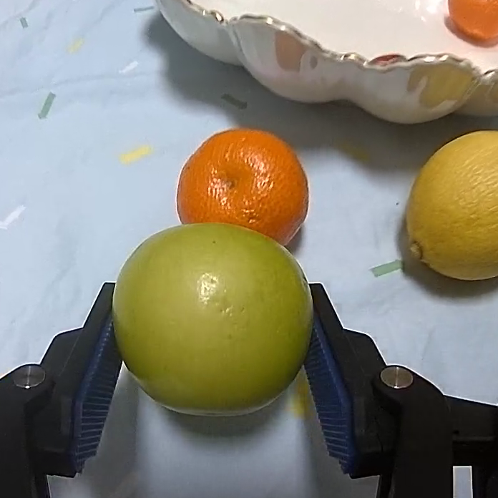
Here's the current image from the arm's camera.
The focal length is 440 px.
### If the lemon @ <481, 204> were mistakenly moved to exactly where the small orange @ <246, 178> is, would it shift to the left or right?
Left.

### Pushing the lemon @ <481, 204> away from the green apple @ <210, 301>: left or right, camera view?
Right.

### If the photo were flipped upside down, which of the small orange @ <246, 178> or the green apple @ <210, 301> would end up nearer the bottom edge?
The small orange.

